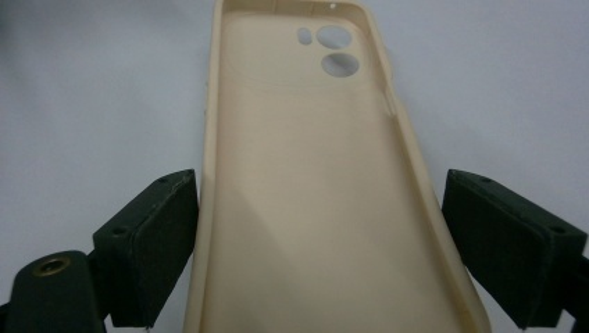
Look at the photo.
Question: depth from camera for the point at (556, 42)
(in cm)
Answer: 19.5 cm

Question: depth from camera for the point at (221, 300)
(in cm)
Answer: 8.5 cm

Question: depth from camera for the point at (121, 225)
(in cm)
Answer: 6.3 cm

